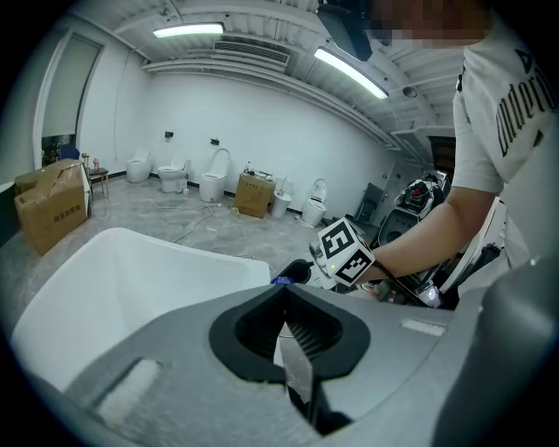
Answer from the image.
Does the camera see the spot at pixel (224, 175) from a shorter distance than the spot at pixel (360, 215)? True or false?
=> true
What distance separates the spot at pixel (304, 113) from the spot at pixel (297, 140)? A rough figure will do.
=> 0.6 m
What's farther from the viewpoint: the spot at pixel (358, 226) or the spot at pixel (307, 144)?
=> the spot at pixel (358, 226)
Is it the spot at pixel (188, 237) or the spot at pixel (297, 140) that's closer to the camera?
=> the spot at pixel (188, 237)
